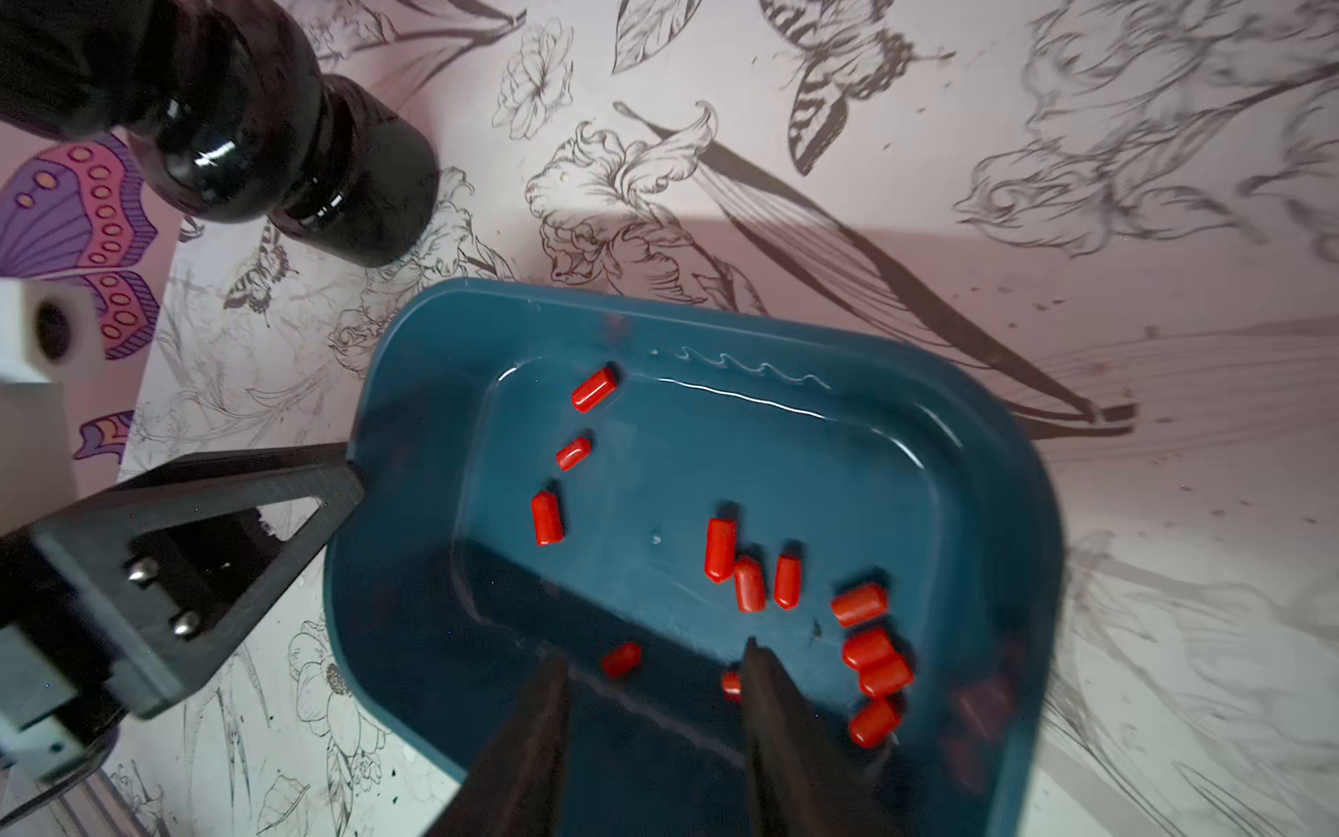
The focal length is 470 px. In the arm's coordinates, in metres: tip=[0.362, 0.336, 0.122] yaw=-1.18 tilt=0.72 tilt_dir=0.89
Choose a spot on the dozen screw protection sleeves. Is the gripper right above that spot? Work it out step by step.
Dozen screw protection sleeves: at (750, 583)
Where the gripper would land: (758, 587)
Gap right in the picture ~ -0.002 m
Gap up in the picture ~ 0.002 m
Picture right, in the arm's axes = (cos(yaw), sin(yaw)) = (cos(-1.18), sin(-1.18)) = (0.381, -0.925)
Picture up, in the arm's axes = (-sin(yaw), cos(yaw)) = (0.925, 0.381)
Move = gap right * picture right + gap up * picture up = -0.002 * (0.381, -0.925) + 0.002 * (0.925, 0.381) = (0.001, 0.003) m
Goal = tip + move = (0.362, 0.336) + (0.001, 0.003) = (0.363, 0.339) m
Length of the move = sqrt(0.001**2 + 0.003**2) = 0.003 m
Lined up (within 0.02 m)? 0.003 < 0.02, so yes
